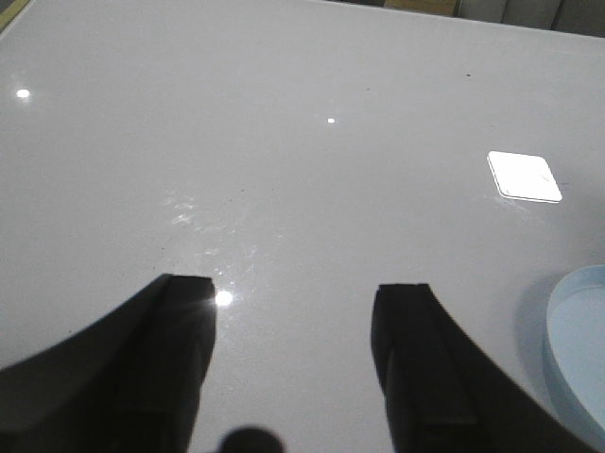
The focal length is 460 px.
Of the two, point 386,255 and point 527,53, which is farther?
point 527,53

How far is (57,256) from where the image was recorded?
0.382 metres

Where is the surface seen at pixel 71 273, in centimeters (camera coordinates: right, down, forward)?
(-18.6, 5.4, 37.4)

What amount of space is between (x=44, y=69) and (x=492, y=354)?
0.563m

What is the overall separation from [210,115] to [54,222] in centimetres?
20.4

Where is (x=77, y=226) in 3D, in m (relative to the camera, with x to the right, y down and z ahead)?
(-0.196, 0.018, 0.405)

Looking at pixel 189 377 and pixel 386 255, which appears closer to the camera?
pixel 189 377

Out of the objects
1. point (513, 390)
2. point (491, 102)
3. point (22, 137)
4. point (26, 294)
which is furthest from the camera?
point (491, 102)

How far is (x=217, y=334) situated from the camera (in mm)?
349

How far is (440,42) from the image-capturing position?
2.369ft

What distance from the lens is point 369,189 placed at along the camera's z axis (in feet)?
1.584

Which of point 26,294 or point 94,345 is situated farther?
point 26,294

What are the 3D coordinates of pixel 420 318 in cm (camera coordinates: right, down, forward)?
(2.5, 2.4, 9.8)

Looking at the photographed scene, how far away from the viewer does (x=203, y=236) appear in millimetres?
415

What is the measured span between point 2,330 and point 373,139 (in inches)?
15.69

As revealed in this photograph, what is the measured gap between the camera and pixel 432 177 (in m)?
0.507

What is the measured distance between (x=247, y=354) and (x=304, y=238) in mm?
122

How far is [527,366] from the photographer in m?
0.369

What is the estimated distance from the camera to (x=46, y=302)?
13.96 inches

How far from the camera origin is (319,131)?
0.537 m

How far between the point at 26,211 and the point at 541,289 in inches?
18.21

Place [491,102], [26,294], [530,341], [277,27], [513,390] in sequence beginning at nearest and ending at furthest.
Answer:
[513,390], [26,294], [530,341], [491,102], [277,27]

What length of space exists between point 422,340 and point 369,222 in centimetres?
36.3
